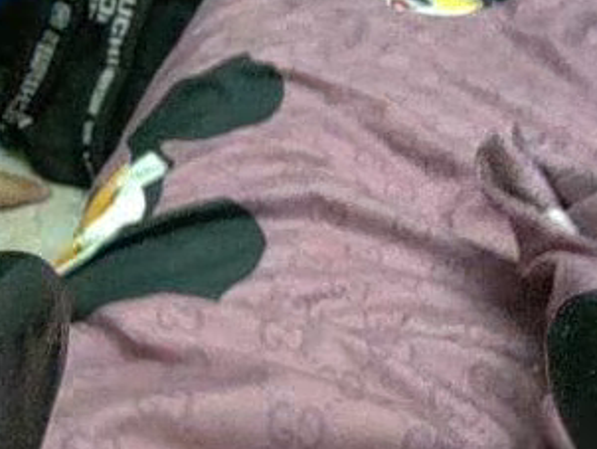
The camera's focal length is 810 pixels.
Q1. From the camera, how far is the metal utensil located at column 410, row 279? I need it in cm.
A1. Metal utensil not found.

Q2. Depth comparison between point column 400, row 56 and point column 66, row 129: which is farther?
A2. point column 66, row 129

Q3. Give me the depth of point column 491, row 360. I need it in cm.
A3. 26.6

